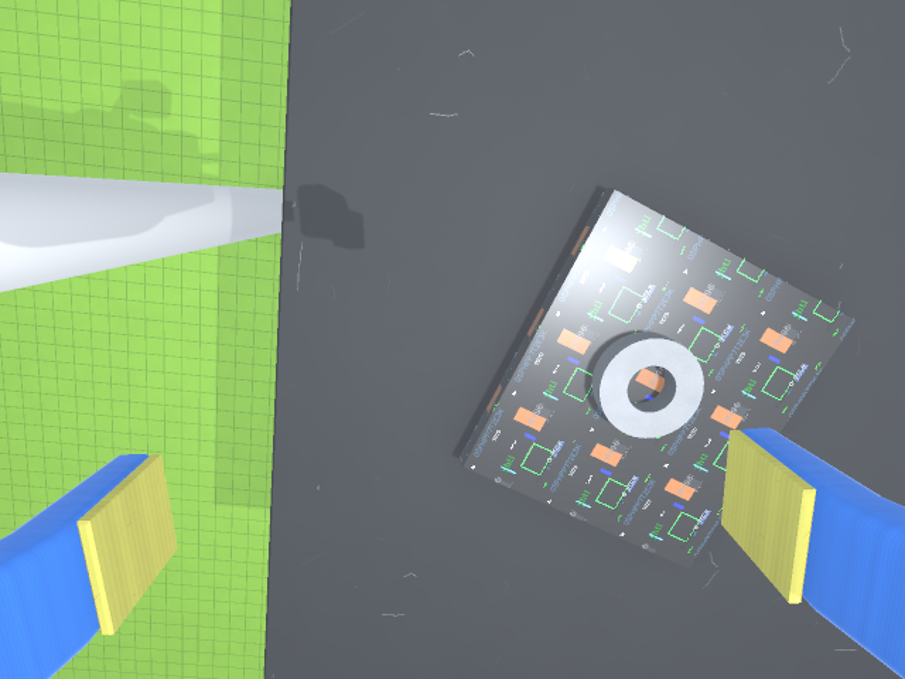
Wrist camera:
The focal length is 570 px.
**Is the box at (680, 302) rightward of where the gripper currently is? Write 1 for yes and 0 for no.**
1

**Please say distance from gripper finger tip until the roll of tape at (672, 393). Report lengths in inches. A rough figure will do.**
12 inches

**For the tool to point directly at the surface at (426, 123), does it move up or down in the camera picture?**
up

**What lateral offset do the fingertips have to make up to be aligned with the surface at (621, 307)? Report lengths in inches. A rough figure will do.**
right 5 inches

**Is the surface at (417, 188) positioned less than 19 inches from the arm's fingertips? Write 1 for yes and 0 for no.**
1

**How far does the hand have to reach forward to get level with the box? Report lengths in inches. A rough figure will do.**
11 inches

